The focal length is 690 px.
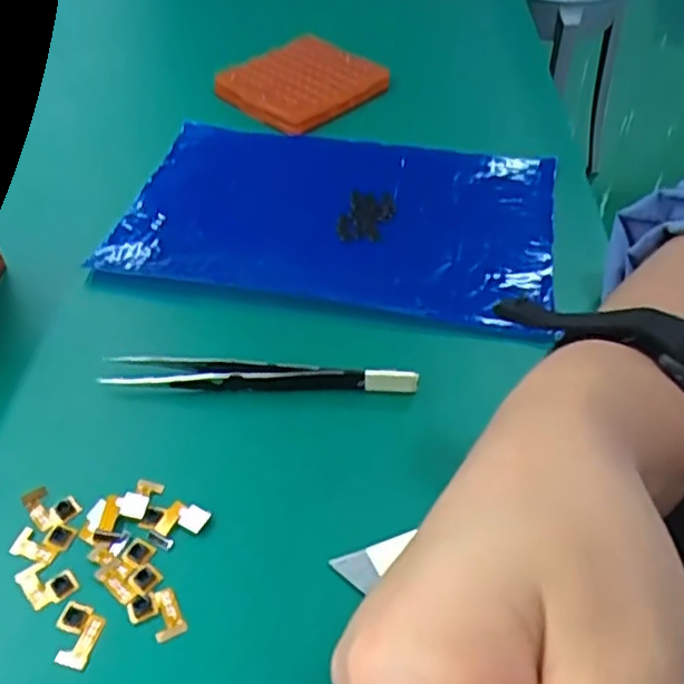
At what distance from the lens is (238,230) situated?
437 mm

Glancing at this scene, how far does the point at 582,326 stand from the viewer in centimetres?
20.6

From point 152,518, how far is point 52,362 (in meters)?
0.10

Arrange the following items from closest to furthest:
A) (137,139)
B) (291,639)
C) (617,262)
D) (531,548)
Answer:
(531,548) → (291,639) → (617,262) → (137,139)

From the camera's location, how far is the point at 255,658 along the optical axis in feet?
0.69

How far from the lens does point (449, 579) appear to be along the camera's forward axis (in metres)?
0.12

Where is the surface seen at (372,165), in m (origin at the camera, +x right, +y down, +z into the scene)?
(0.018, -0.103, 0.405)

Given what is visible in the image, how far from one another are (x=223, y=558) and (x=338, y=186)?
0.814ft

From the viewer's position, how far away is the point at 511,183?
0.38 m

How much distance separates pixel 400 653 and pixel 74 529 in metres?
0.16

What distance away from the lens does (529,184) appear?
375 mm

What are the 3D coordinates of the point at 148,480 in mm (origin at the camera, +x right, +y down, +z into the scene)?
(-71, 51, 254)

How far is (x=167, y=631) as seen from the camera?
0.714 ft

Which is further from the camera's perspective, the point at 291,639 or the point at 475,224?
the point at 475,224

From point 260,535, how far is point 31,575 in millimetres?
76

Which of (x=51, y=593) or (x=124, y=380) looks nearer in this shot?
(x=51, y=593)

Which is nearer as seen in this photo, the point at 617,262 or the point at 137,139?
the point at 617,262

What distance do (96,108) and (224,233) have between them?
367mm

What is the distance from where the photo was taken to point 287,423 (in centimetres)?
27.6

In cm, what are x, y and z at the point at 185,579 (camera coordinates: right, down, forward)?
(-5.2, 7.9, 22.9)

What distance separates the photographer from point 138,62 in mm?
665

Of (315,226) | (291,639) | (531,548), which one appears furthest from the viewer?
(315,226)

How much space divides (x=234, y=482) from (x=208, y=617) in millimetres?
50
